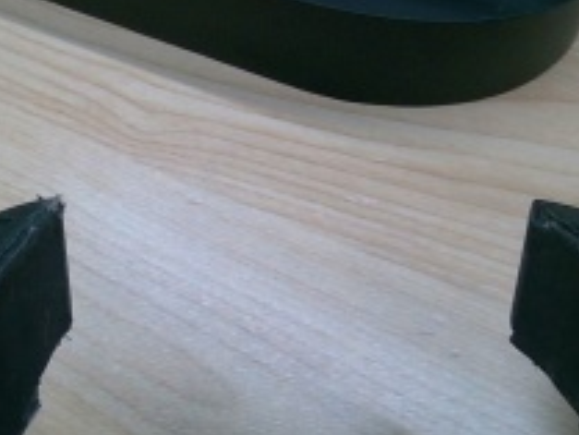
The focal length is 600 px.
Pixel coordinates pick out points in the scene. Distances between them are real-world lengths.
The straight-line distance between point (314, 375) and point (347, 328) is 14 mm.
Looking at point (223, 54) and point (555, 350), the one further back is point (223, 54).
The distance between the camera and point (347, 328) comes out to 135 mm.
Point (314, 375) is at a depth of 128 mm.
Point (170, 4) appears at a camera distance of 178 mm.
The depth of point (436, 200) is 160 mm.
The depth at point (217, 314) is 134 mm.
